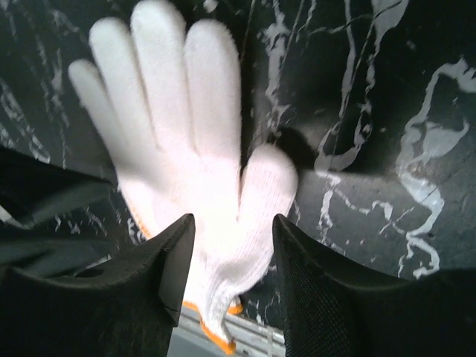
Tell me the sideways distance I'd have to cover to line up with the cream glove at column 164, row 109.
Left 0.041 meters

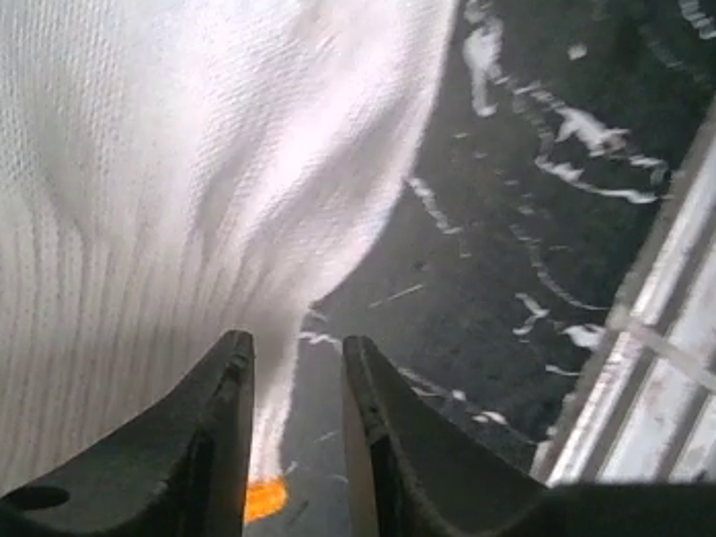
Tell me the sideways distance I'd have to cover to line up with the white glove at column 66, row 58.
Left 0.040 meters

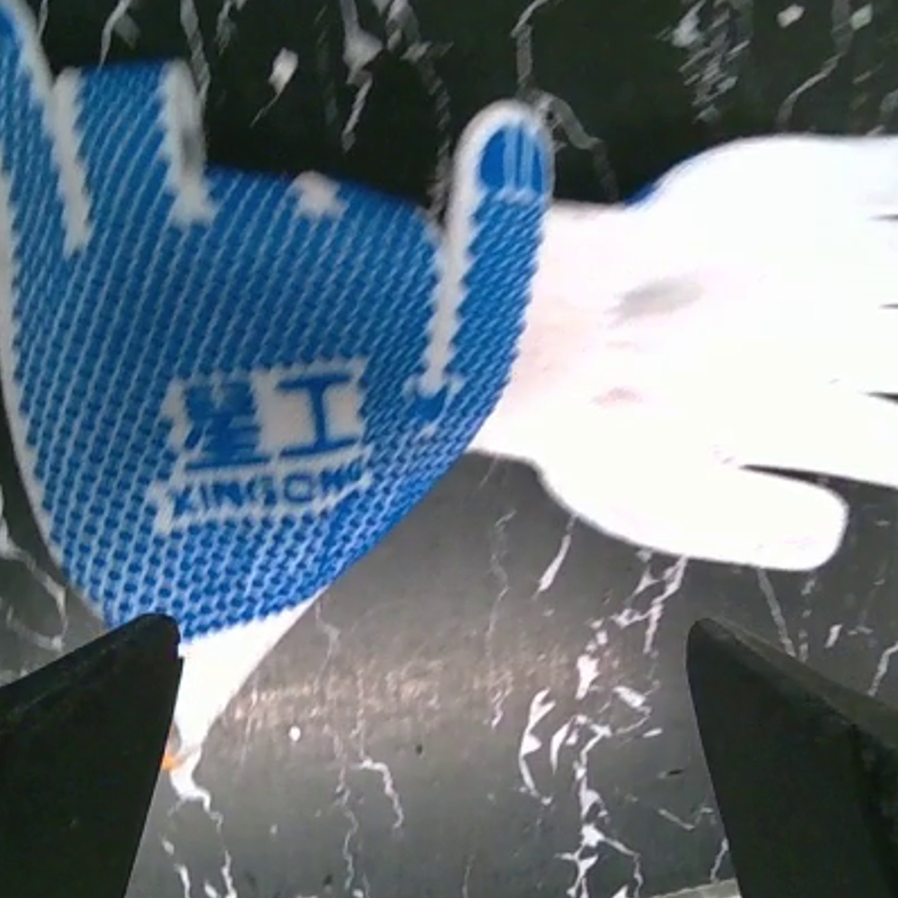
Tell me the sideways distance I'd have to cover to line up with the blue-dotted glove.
Left 0.039 meters

